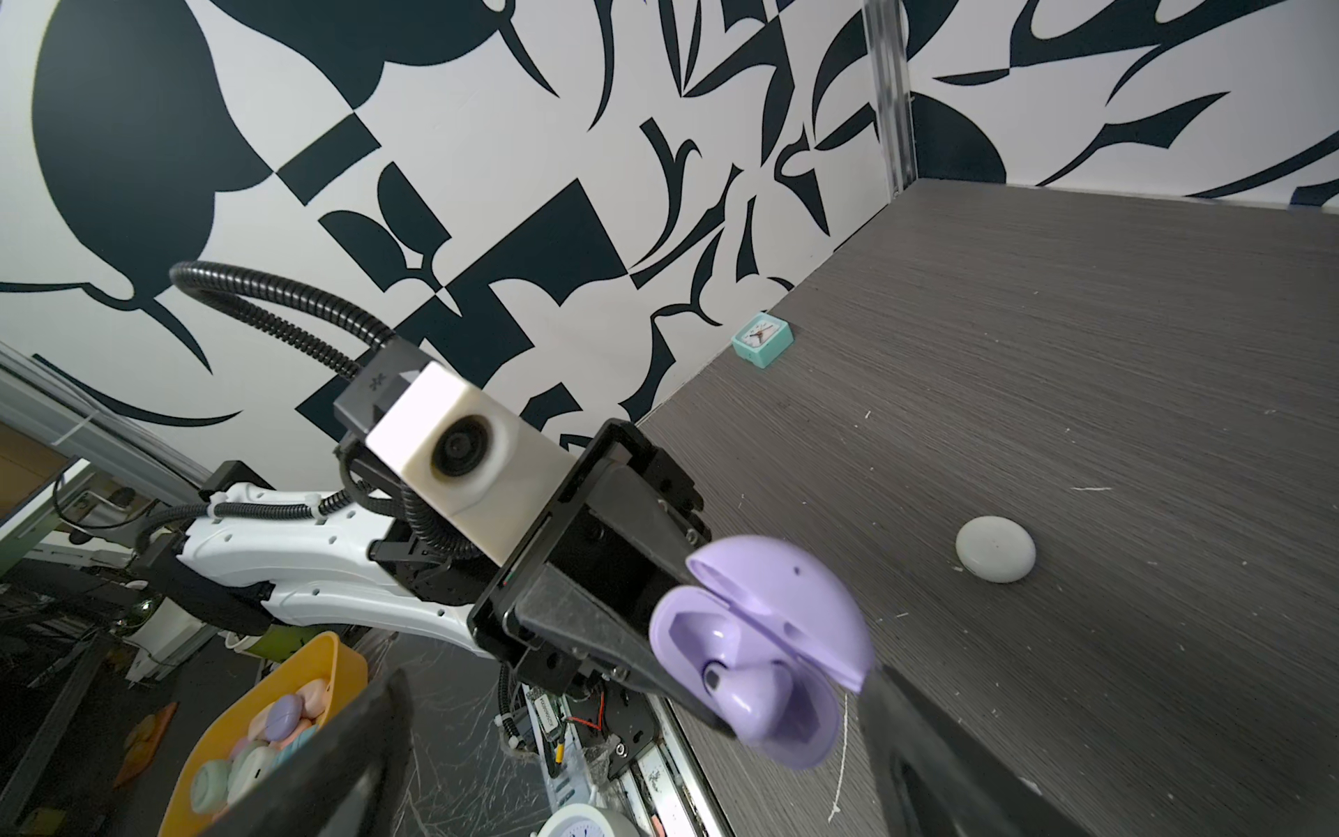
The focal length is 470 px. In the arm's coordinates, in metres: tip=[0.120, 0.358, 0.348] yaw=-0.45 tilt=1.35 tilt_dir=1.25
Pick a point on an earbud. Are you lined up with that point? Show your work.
Earbud: pixel (750, 692)
Going straight down, the gripper lands: below the image
Offset right in the image ≈ 0.019 m
Offset up in the image ≈ 0.002 m
Image right, in the arm's axes = (cos(yaw), sin(yaw)) = (cos(-0.45), sin(-0.45)) = (0.900, -0.435)
Image up, in the arm's axes = (-sin(yaw), cos(yaw)) = (0.435, 0.900)
Move = offset right * image right + offset up * image up = 0.019 * (0.900, -0.435) + 0.002 * (0.435, 0.900) = (0.018, -0.006) m
New position = tip + move = (0.120, 0.358) + (0.018, -0.006) = (0.138, 0.352) m
Distance to move = sqrt(0.018^2 + (-0.006)^2) = 0.019 m
Lined up (within 0.02 m)? 0.019 < 0.02, so yes
